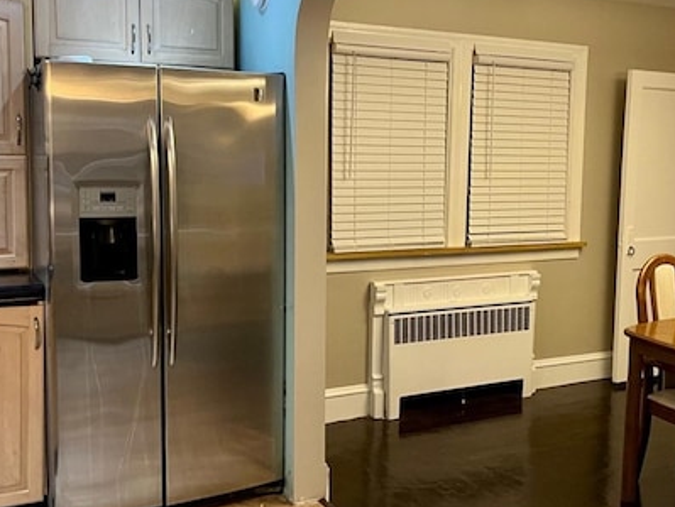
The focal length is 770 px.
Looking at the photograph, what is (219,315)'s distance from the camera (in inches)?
122

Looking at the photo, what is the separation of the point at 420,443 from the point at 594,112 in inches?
93.4

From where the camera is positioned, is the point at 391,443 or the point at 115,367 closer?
the point at 115,367

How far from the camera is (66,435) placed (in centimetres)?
293

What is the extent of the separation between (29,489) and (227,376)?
847 millimetres

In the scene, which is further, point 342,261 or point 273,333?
point 342,261

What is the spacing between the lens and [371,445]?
12.8 feet

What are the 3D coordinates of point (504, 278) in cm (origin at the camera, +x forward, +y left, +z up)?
(460, -100, -15)

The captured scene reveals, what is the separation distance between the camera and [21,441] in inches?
118

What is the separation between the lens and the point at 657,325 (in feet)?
11.0

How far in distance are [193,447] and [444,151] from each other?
2144 millimetres

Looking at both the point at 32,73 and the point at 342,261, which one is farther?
the point at 342,261

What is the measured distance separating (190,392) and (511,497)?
4.68 ft

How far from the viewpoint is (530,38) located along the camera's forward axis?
452 cm

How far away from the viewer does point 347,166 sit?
4076mm

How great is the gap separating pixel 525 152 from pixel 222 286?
2.28 meters

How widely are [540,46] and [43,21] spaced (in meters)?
2.74

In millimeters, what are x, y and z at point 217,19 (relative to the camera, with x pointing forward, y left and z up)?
(3449, 536, 1049)

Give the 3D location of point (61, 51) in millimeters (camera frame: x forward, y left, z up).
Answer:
(3191, 1129, 830)

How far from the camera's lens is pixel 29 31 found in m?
3.11

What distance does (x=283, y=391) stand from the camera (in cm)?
328
